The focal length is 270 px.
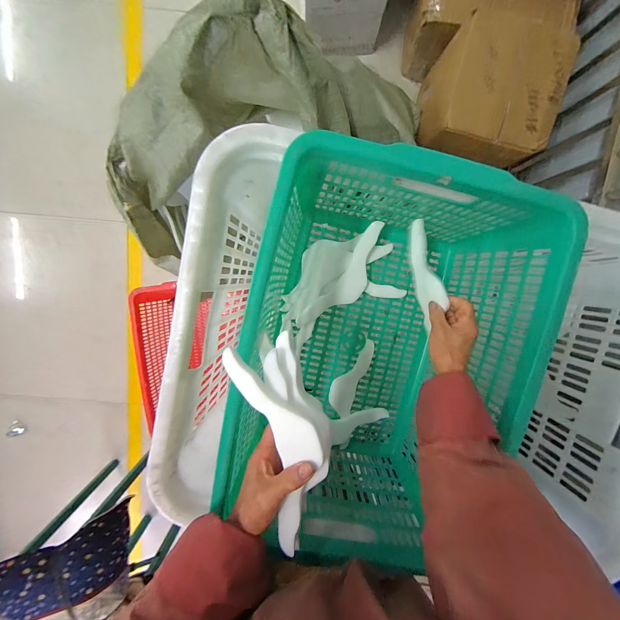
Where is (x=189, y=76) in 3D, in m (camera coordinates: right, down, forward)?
(-0.198, -0.384, 0.446)

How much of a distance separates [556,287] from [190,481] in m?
0.654

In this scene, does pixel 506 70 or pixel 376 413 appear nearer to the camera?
pixel 376 413

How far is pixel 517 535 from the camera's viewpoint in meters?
0.256

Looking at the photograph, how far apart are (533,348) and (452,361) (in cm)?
10.5

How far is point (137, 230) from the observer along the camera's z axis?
64.8 centimetres

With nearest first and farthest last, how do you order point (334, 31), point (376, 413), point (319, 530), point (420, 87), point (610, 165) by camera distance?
point (319, 530) < point (376, 413) < point (610, 165) < point (334, 31) < point (420, 87)

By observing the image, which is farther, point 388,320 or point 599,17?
point 599,17

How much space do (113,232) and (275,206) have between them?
5.247ft

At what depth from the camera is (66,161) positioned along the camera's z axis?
1.339 m

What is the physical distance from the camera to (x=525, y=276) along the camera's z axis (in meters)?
0.413

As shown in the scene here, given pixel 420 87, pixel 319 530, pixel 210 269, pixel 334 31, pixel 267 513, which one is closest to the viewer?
pixel 267 513

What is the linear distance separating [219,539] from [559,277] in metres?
0.532

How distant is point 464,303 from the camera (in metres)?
0.440

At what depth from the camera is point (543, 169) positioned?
3.107 ft

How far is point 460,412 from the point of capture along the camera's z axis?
38.0cm

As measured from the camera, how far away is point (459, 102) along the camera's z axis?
0.756m

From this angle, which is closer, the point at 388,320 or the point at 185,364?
the point at 185,364

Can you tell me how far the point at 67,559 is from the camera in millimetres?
747

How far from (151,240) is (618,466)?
106.9cm

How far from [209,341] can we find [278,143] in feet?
1.036

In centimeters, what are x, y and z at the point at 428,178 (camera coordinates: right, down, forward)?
(14.9, -16.6, 34.2)

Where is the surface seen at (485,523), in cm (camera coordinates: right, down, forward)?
(17.4, 21.1, 26.8)
